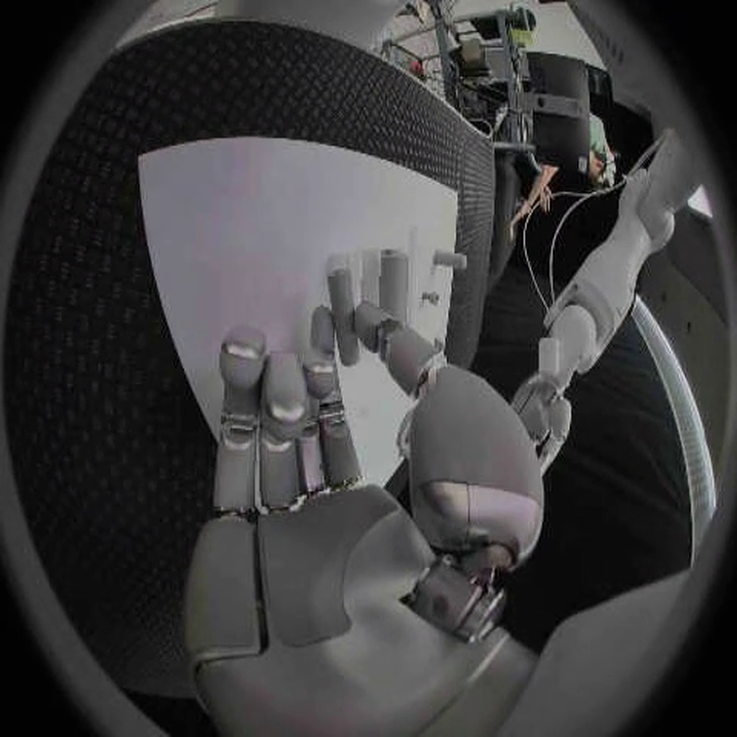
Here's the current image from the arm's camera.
- distance from camera to the spot at 423,271? Reply in plain English.
- The spot at 423,271 appears at a camera distance of 24.3 cm.
- what is distance between the spot at 473,206 and the spot at 195,473
Reply in plain English.
- A straight line from the spot at 473,206 to the spot at 195,473 would be 53.5 cm long.
- How big is the depth gap between the spot at 473,206 and the spot at 237,303? Reply in plain English.
- Depth-wise, the spot at 473,206 exceeds the spot at 237,303 by 24.9 cm.
- Does the spot at 341,165 lie beyond 6 cm of the camera? Reply YES or NO.
- YES.
- distance from camera to the spot at 318,228? Reply in plain English.
- Seen from the camera, the spot at 318,228 lies at a depth of 12.7 cm.
- how far is it the spot at 423,271 to the spot at 318,228
Reply in plain English.
- Going straight from the spot at 423,271 to the spot at 318,228 covers 15.7 cm.
- i need the depth for the spot at 189,458
Reply in plain English.
- The photo places the spot at 189,458 at a depth of 10.1 cm.
